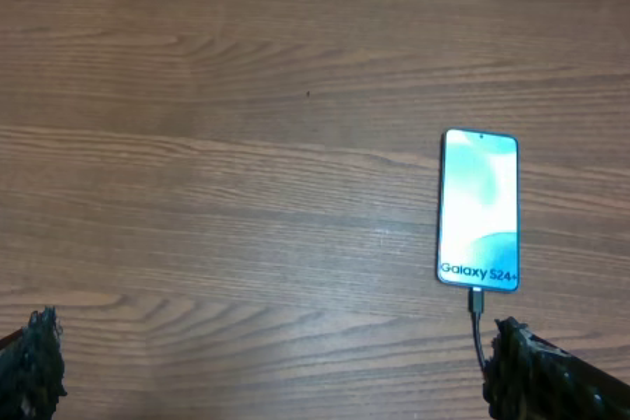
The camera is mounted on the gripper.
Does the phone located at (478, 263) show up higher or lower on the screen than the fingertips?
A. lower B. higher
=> B
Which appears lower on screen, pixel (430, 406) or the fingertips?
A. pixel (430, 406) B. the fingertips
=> A
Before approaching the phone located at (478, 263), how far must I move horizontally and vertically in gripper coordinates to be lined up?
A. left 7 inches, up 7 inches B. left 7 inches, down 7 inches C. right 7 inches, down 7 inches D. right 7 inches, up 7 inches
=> C
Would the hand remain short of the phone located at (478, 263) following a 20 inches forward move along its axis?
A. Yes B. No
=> B
